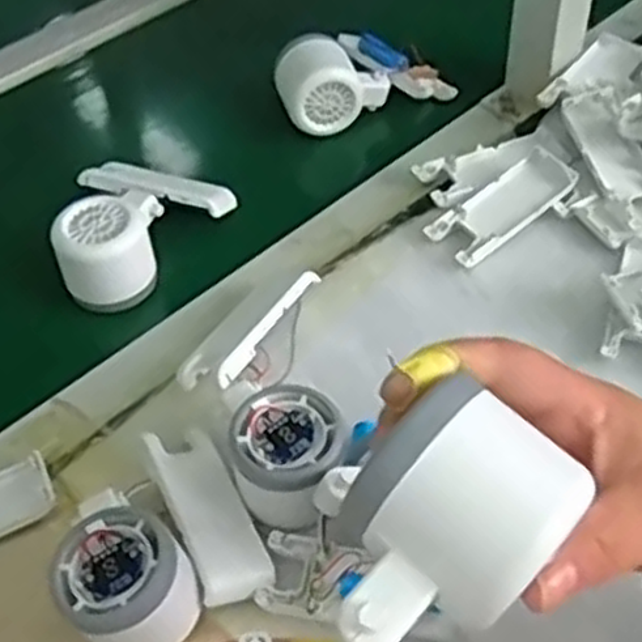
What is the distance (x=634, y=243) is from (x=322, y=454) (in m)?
0.267

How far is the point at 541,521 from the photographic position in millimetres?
263

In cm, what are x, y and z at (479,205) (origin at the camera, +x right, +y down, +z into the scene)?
(10.3, -7.5, 60.7)

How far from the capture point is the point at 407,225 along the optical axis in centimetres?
60.9

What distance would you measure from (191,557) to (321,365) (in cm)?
15.1

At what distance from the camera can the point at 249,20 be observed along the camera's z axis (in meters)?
0.856

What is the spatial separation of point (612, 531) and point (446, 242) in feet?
1.121

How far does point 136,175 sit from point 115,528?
283mm

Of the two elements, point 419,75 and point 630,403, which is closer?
point 630,403

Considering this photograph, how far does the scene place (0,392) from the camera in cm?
66.2

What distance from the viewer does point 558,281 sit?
0.586 metres

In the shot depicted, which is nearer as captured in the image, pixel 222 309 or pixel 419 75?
pixel 222 309

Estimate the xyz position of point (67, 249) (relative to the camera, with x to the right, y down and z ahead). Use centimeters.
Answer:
(-15.4, -4.3, 56.1)

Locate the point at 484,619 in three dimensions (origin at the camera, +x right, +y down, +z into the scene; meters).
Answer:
(0.045, 0.083, 0.254)

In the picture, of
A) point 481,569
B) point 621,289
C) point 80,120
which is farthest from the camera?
point 80,120

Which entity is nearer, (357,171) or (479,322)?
(479,322)

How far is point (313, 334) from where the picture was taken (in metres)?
0.562

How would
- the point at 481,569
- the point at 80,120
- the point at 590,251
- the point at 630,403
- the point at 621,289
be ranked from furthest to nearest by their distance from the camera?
the point at 80,120
the point at 590,251
the point at 621,289
the point at 630,403
the point at 481,569

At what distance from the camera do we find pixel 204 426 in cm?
50.5

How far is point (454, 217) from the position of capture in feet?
1.982

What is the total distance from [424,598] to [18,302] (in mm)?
495

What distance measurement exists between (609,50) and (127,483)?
1.533 feet

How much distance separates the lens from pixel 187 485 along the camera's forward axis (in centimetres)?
47.1
